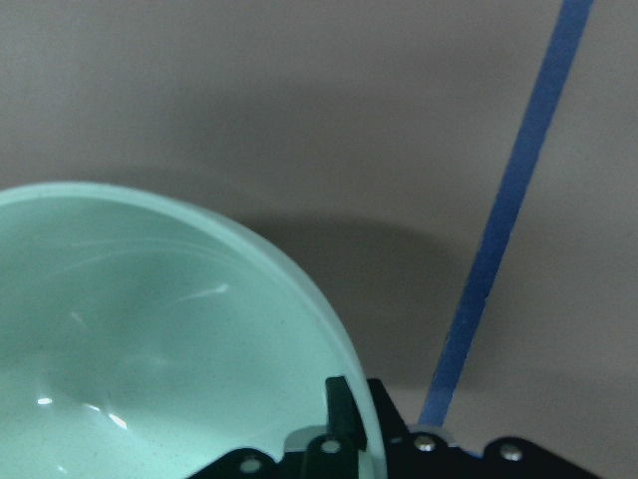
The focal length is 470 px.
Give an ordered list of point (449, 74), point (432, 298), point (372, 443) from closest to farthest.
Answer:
1. point (372, 443)
2. point (449, 74)
3. point (432, 298)

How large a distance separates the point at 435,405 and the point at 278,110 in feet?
0.440

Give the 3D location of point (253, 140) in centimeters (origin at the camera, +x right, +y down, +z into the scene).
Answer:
(-2.7, -3.6, 17.0)

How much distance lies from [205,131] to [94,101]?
4.2 cm

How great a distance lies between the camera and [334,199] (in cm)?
17.3

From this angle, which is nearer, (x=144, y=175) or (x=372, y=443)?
(x=372, y=443)

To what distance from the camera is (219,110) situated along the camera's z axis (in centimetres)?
16.8

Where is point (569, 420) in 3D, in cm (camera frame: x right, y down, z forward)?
(9.9, 7.5, 19.0)

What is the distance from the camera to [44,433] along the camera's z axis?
0.596ft

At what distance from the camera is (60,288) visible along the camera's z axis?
0.181 metres

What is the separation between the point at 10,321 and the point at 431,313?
0.530 ft

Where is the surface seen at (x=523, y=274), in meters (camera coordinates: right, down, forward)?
(0.075, 0.014, 0.177)

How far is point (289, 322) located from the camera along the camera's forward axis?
18.1 centimetres

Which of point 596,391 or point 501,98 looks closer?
point 501,98

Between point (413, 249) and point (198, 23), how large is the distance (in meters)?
0.111

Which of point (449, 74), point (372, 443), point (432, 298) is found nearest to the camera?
point (372, 443)

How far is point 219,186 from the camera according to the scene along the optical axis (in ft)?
0.575

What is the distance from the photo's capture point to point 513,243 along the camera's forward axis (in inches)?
6.90

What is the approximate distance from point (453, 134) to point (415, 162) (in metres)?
0.016

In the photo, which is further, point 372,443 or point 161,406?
point 161,406

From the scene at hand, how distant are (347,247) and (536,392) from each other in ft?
0.317

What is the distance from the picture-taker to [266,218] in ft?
0.583

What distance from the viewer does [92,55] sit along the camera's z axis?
16.6 centimetres
